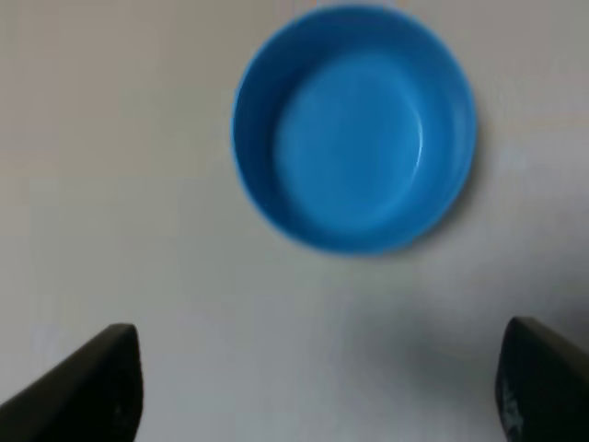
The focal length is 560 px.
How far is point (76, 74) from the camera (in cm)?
30.8
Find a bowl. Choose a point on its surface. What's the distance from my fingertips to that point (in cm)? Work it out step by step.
Where the fingertips would meet: pixel (314, 360), depth ≈ 12.4 cm
Bowl: pixel (354, 119), depth ≈ 29.9 cm
Forward = object depth − fingertip depth = 29.9 − 12.4 = 17.5 cm
Right of the fingertips ≈ 2.6 cm
Down from the fingertips ≈ -8.6 cm
Total distance = √(forward² + right² + down²) = √(17.5² + 2.6² + (-8.6)²) = 19.7 cm
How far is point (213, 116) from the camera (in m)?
0.309
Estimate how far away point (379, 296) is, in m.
0.311
